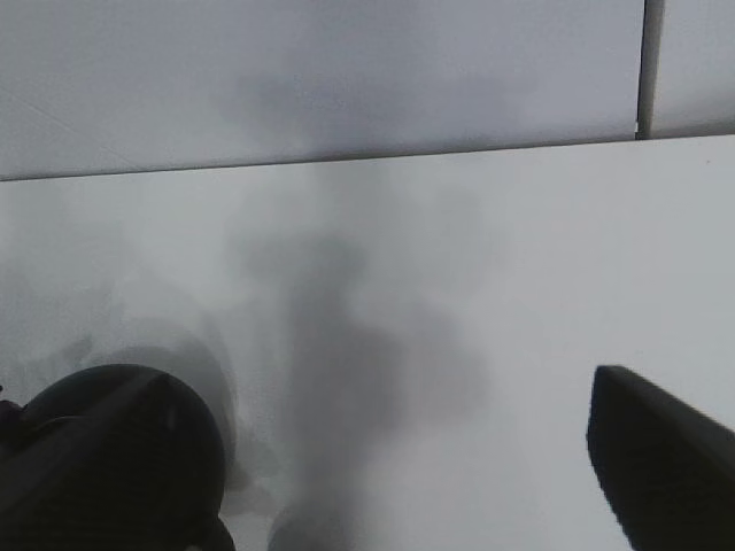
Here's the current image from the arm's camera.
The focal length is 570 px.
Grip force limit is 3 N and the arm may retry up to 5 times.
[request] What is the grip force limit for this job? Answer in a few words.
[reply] 3 N
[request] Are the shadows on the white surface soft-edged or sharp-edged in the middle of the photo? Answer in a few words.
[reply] Soft-edged
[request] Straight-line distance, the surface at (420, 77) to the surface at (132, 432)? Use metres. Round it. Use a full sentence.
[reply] Measured in 3D, the distance from the surface at (420, 77) to the surface at (132, 432) is 0.39 m.
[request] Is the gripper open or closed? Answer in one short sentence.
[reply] The gripper looks open.
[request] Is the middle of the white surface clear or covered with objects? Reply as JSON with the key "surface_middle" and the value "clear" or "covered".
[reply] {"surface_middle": "clear"}
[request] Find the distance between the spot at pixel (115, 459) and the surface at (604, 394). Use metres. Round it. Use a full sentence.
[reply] distance from the spot at pixel (115, 459) to the surface at (604, 394) is roughly 0.09 m
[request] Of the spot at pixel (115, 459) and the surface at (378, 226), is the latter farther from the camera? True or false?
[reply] True.
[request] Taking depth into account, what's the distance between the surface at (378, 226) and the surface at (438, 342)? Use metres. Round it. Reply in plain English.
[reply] Straight-line distance, the surface at (378, 226) to the surface at (438, 342): 0.11 m.
